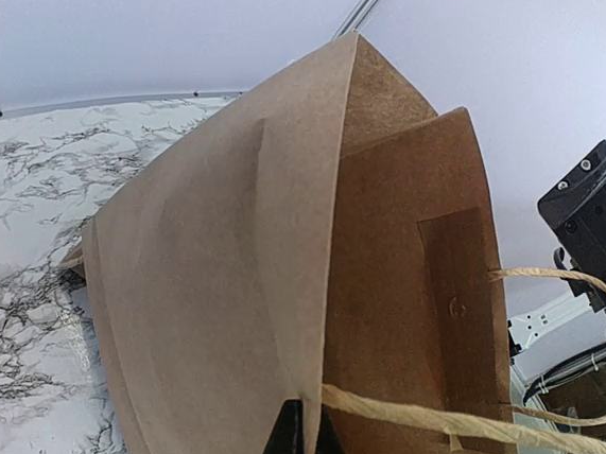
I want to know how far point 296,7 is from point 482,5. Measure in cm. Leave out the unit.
41.2
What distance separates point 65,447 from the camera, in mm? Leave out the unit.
257
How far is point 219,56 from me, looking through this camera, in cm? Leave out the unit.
67.7
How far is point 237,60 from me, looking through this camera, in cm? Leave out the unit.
71.8
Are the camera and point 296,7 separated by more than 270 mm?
yes
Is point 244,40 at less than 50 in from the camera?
yes
